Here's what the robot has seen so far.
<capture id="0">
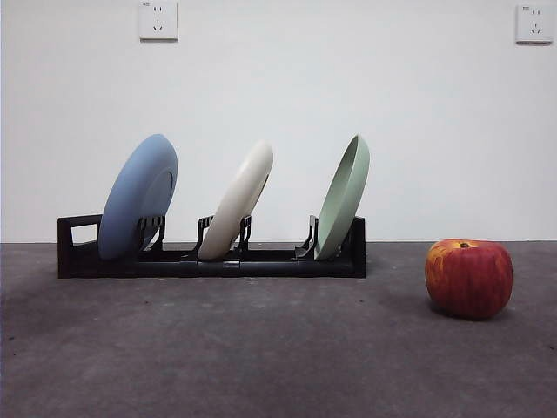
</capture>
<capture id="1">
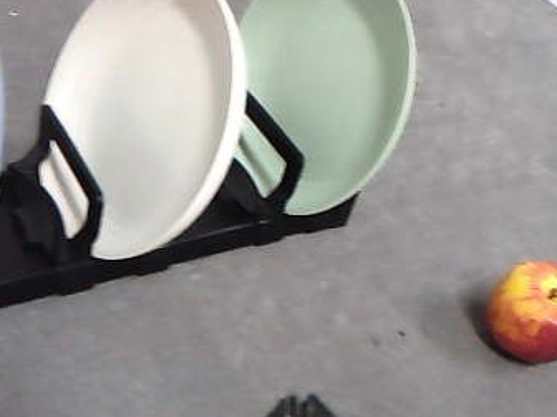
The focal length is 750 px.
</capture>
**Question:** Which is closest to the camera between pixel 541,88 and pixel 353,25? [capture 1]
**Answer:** Pixel 353,25.

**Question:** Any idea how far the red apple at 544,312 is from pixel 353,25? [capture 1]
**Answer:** 25.7 centimeters.

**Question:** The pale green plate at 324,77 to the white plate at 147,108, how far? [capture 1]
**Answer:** 14.6 centimeters.

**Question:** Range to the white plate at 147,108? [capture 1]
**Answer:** 55.0 centimeters.

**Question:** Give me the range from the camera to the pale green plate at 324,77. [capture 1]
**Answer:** 60.7 centimeters.

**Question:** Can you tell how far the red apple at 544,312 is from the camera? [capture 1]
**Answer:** 51.7 centimeters.

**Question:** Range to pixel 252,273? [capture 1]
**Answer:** 56.7 centimeters.

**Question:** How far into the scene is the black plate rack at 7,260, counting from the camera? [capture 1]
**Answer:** 51.8 centimeters.

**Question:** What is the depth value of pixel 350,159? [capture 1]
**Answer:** 56.9 centimeters.

